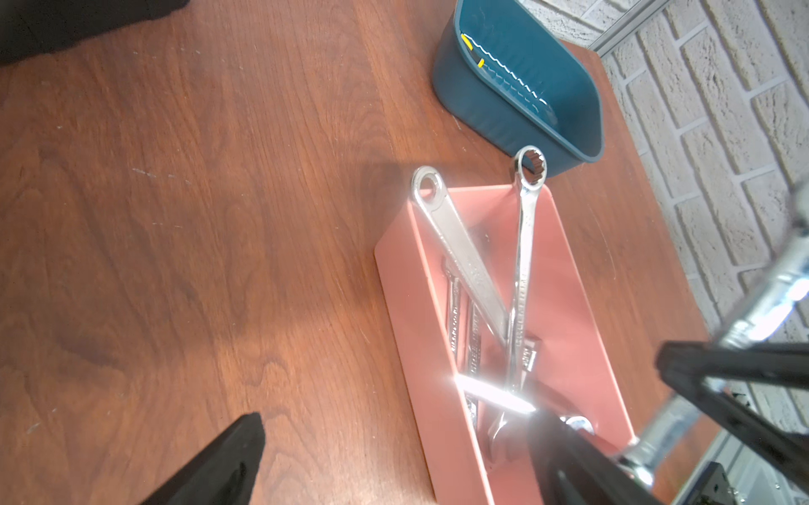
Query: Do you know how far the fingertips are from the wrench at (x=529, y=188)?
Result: about 203mm
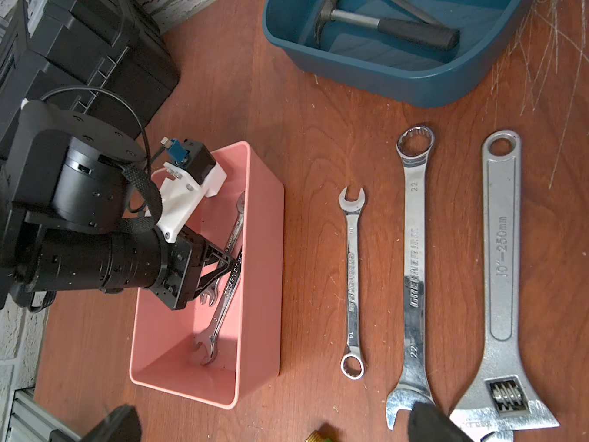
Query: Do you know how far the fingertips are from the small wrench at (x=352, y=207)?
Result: about 241mm
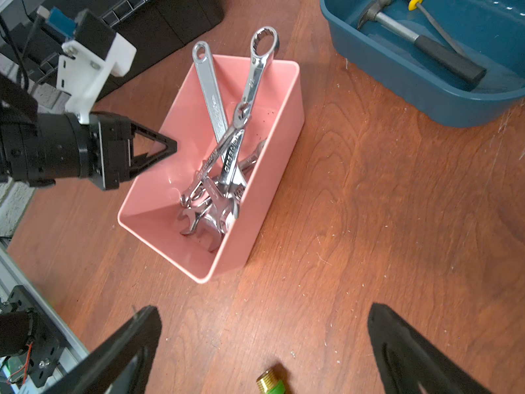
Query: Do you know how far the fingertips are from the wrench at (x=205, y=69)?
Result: about 283mm
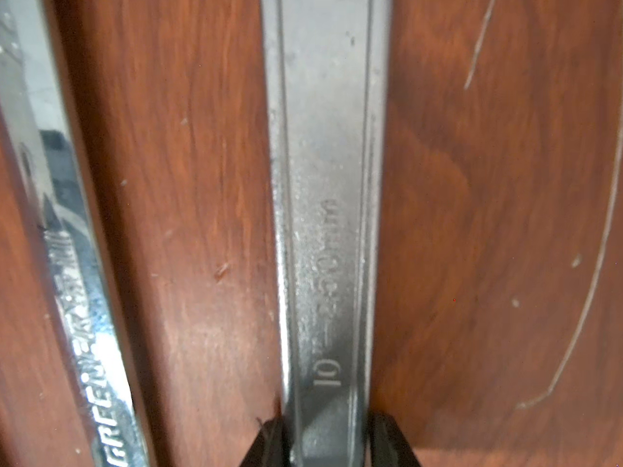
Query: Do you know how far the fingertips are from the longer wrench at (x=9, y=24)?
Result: about 118mm
